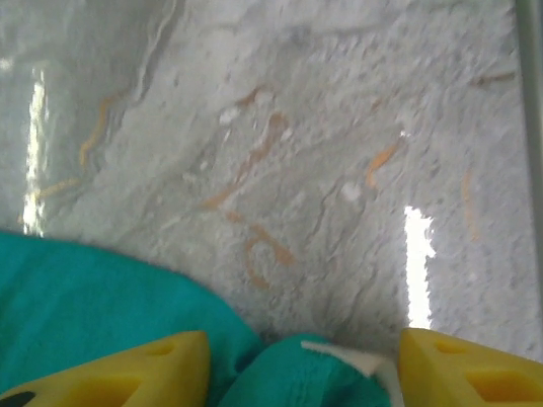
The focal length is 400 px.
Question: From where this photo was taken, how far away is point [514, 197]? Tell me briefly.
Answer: Approximately 112mm.

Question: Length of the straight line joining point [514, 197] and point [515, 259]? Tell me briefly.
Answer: approx 18mm

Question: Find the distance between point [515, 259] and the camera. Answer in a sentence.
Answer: That's 111mm.

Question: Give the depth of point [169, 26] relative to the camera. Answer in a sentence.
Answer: Point [169, 26] sits about 117mm away.

